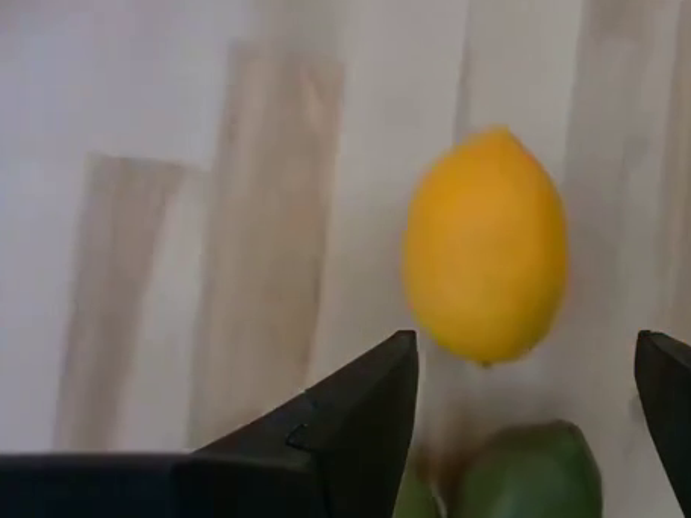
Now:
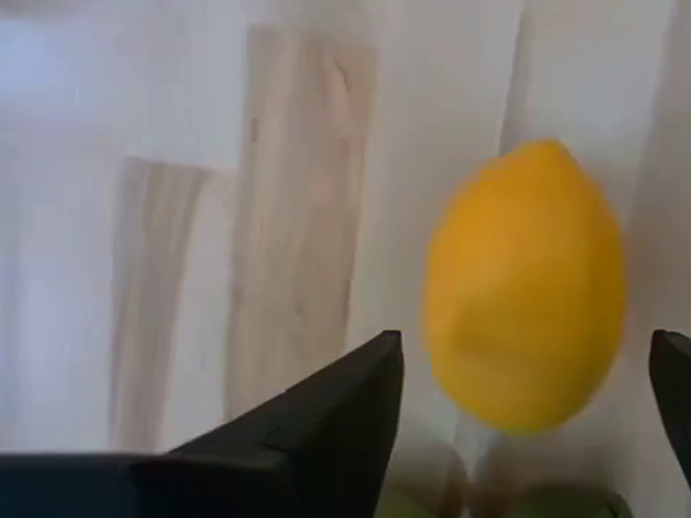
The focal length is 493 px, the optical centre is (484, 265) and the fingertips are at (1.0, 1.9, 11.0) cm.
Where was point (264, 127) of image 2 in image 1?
[240, 129]
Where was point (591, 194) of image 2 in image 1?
[538, 172]
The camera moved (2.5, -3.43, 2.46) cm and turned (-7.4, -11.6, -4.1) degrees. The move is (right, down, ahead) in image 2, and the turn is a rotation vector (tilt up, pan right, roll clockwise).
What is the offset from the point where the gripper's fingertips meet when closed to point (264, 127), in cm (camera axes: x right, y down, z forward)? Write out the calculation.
In image 1: (240, 129)
Lens distortion: small
Without the rotation = (240, 129) rotated by (7.4, 11.6, 4.1) degrees = (358, 57)
Shift in x = 358 − 264 = 94 px
Pixels from centre = 358 − 484 = -126 px
Depth = (focal length × move right − pixels from centre × move ahead) / shift = (493 × 2.5 − (-126) × 2.46) / 94 = (1232.5 − (-309.96)) / 94 = 1542.46 / 94 = 16.4 cm
Right of the camera = (x − centre x) × depth / focal length = (264 − 484) × 16.4 / 493 = -7.3 cm
Down from the camera = (y − centre y) × depth / focal length = (127 − 265) × 16.4 / 493 = -4.6 cm
From the fingertips = (right, down, depth) − fingertips = (-7.3, -4.6, 16.4) − (1.0, 1.9, 11.0) = (-8.3, -6.5, 5.4) cm
Would closing now pinch that exact spot? no
